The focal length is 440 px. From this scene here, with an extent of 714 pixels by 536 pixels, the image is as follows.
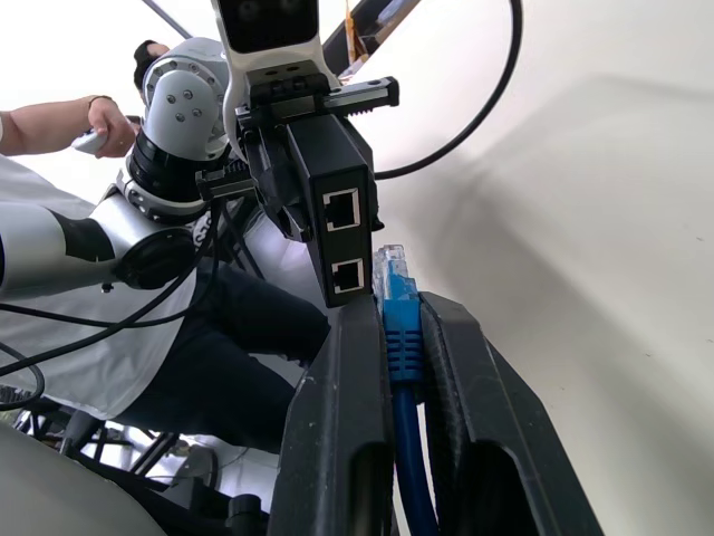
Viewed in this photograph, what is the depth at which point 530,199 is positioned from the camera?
25.7cm

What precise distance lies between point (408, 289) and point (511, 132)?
0.815 ft

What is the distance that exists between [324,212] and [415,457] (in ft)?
0.286

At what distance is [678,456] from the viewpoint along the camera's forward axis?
5.70 inches

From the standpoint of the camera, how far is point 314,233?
0.151 meters

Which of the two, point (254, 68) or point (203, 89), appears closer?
point (254, 68)

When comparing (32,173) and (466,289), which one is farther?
(32,173)

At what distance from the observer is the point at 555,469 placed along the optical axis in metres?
0.058

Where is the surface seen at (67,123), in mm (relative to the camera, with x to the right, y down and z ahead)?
(-569, -290, 876)

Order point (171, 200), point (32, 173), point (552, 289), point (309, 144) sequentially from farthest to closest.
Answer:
point (32, 173) → point (171, 200) → point (552, 289) → point (309, 144)

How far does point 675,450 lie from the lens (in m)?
0.146

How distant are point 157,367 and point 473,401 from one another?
758 millimetres

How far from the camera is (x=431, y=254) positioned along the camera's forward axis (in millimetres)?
298

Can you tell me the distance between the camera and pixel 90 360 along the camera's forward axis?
2.232 ft

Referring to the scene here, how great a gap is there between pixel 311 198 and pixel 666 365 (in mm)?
143

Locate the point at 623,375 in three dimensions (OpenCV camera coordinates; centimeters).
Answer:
(10.6, 4.2, 17.0)

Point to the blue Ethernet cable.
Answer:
(398,324)

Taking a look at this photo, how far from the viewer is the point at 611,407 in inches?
6.59
